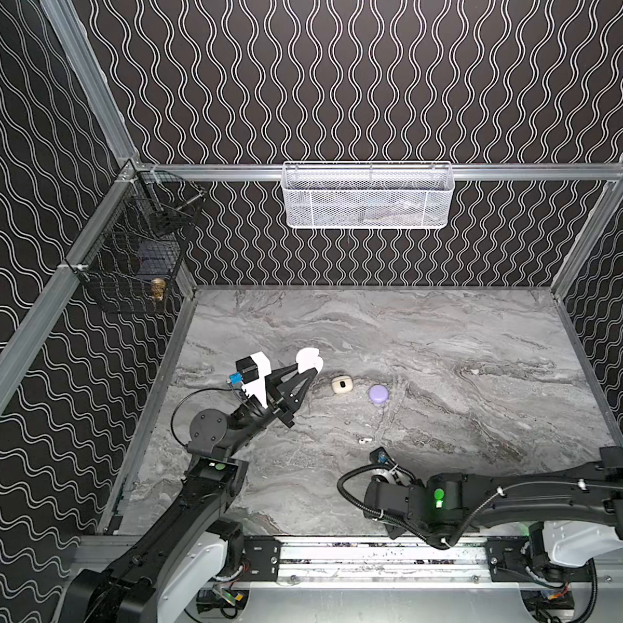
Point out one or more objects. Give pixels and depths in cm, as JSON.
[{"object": "small brass object", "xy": [158, 284], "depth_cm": 83.1}, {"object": "white wire mesh basket", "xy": [316, 195], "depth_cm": 103.9}, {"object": "black wire basket", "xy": [129, 259], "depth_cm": 95.2}]
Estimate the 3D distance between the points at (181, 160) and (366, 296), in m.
0.61
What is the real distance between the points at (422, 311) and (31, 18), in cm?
103.5
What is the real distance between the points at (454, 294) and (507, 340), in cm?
22.0
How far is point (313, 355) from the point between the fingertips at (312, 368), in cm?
2.3
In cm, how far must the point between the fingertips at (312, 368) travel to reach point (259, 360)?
11.8
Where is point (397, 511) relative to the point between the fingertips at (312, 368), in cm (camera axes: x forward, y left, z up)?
-12.5, -14.0, -20.1
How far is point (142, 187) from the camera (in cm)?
94.1
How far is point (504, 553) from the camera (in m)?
0.76
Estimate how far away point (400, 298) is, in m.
1.20
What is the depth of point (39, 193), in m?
0.67
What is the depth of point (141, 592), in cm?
42.0
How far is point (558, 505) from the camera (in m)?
0.47
